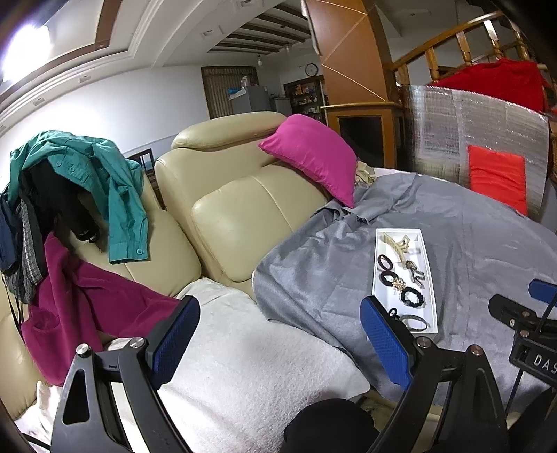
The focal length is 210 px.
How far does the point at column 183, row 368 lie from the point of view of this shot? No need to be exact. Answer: 13 in.
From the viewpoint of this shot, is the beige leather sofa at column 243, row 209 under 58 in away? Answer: Yes.
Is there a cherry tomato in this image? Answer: No.
